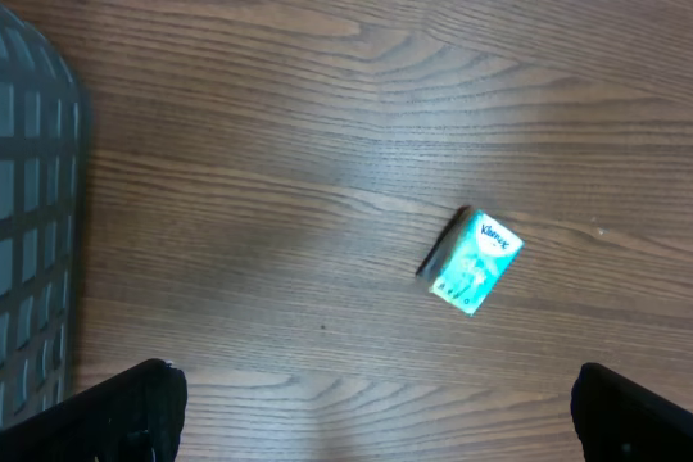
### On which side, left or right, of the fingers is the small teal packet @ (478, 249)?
right

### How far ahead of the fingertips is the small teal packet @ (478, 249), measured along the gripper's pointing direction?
~0.215 metres

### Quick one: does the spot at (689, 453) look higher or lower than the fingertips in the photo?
lower

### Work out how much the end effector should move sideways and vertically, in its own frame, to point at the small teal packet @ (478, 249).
right 0.080 metres, then down 0.082 metres

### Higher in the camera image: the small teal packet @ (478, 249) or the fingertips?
the small teal packet @ (478, 249)

